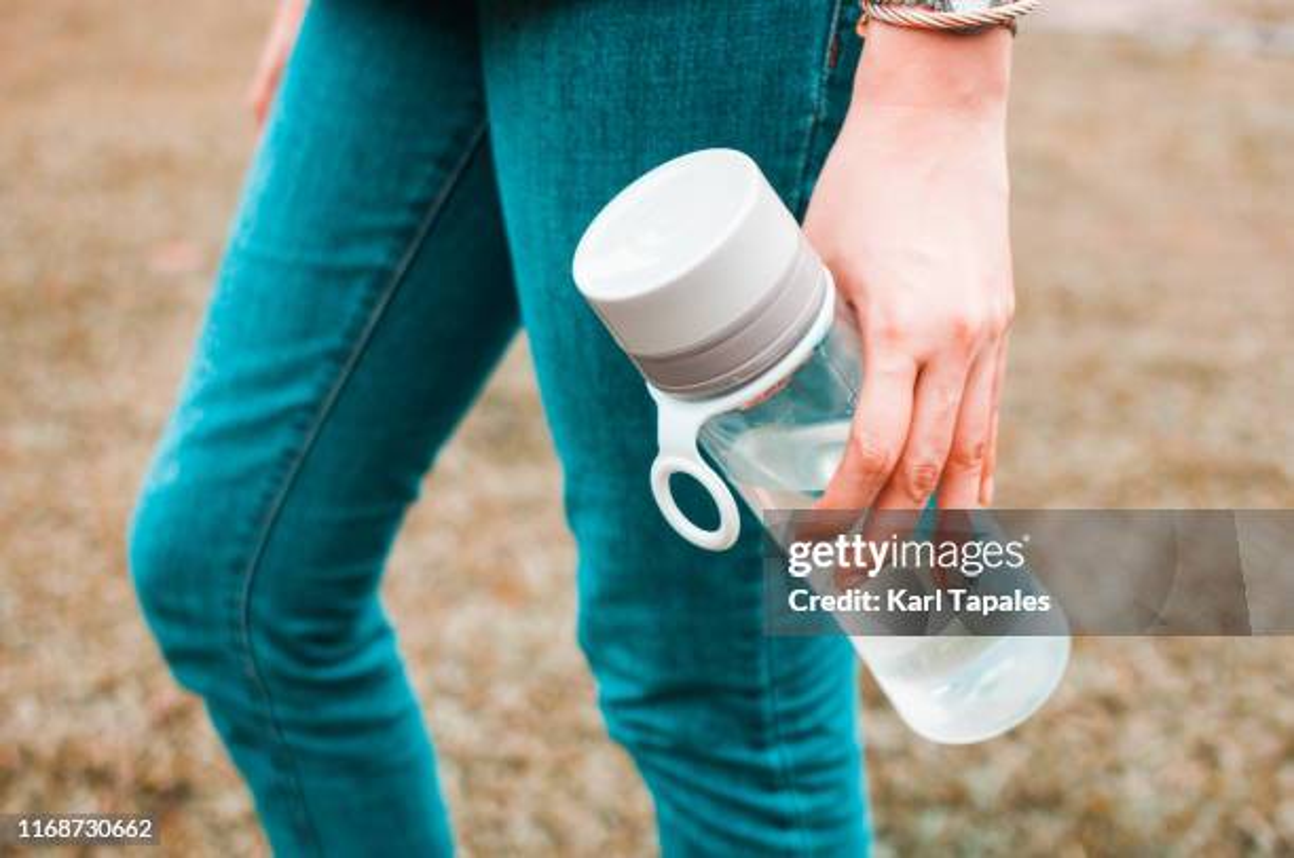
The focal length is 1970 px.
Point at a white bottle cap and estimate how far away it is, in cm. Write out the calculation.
Pixel: (700, 273)
Edge pixels: (631, 184), (772, 364)
Size in the image = √((772 - 631)² + (364 - 184)²) = 229 px
Actual size ≈ 6.7 cm
Distance from the camera = focal length × actual size / size in the image = 1970 × 6.7 / 229 = 57.6 cm
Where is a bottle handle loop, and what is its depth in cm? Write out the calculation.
Pixel: (694, 468)
Edge pixels: (654, 387), (713, 550)
Size in the image = √((713 - 654)² + (550 - 387)²) = 173 px
Actual size ≈ 5.3 cm
Distance from the camera = focal length × actual size / size in the image = 1970 × 5.3 / 173 = 60.4 cm
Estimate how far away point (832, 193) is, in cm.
59.4
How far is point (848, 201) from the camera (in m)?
0.589
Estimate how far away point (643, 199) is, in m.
0.599
